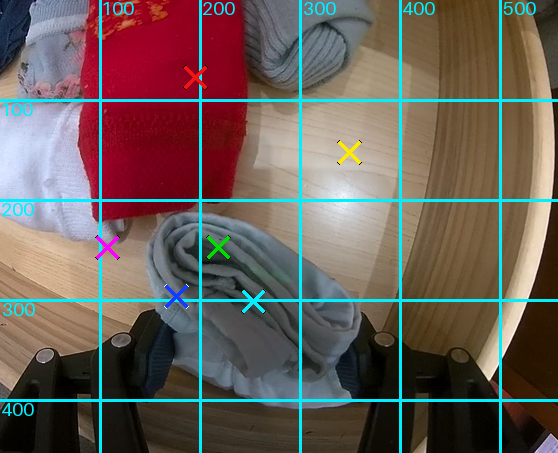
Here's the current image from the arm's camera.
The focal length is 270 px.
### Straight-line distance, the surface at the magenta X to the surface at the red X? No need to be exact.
4 in

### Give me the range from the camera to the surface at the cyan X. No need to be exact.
3 in

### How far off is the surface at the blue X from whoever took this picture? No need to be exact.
3 in

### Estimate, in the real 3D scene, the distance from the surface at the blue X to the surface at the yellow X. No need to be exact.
4 in

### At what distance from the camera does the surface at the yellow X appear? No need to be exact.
5 in

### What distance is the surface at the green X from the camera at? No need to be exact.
3 in

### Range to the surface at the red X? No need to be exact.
3 in

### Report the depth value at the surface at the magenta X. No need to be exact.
5 in

